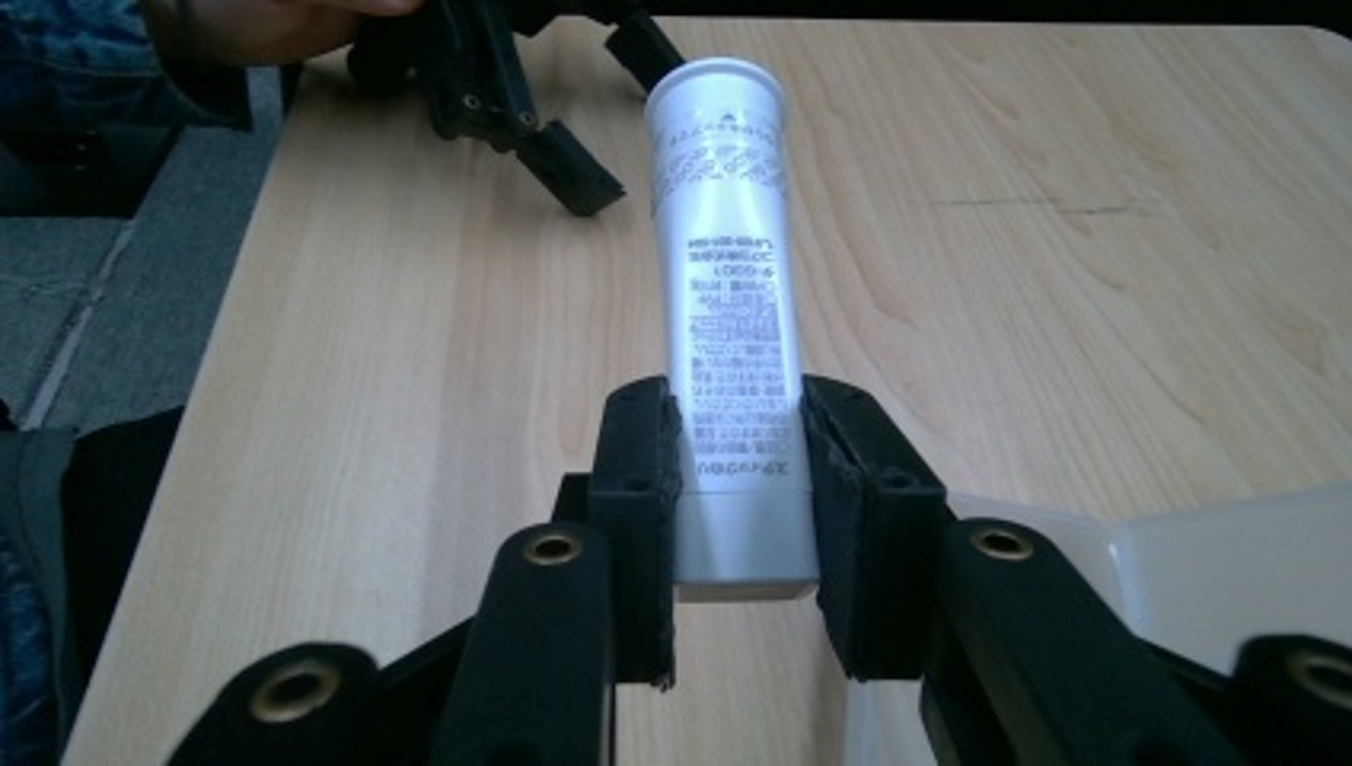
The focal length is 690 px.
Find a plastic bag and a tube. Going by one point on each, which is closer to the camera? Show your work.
Plastic bag: at (1213, 544), depth ~ 19.1 cm
Tube: at (725, 240), depth ~ 9.6 cm
Compare the depths: 9.6 < 19.1
Answer: tube
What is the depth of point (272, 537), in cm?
20.4
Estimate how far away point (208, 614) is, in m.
0.19
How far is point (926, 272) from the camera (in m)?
0.29
